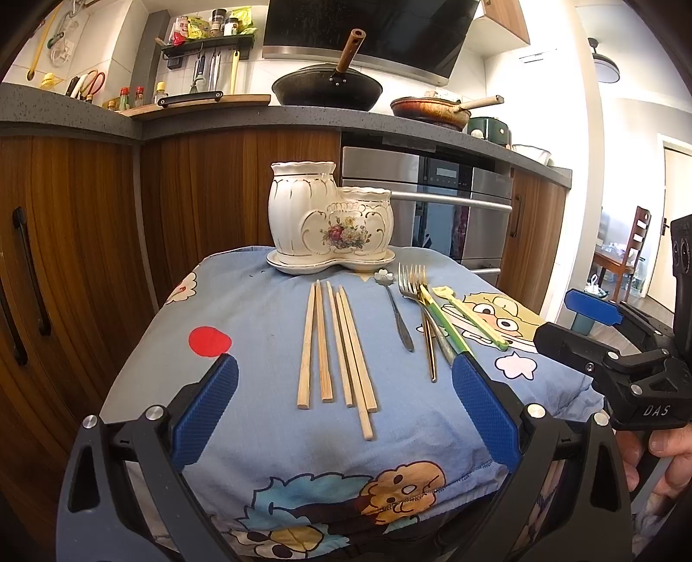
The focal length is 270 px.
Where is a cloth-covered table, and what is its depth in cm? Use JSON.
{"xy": [260, 311], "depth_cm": 26.1}
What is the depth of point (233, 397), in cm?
15.6
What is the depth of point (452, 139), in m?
0.579
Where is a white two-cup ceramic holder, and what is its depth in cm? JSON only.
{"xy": [331, 218], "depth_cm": 33.1}
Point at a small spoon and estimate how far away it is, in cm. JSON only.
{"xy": [398, 309], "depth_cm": 28.4}
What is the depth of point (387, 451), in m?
0.128
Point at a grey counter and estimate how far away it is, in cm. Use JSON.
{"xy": [216, 117], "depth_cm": 42.2}
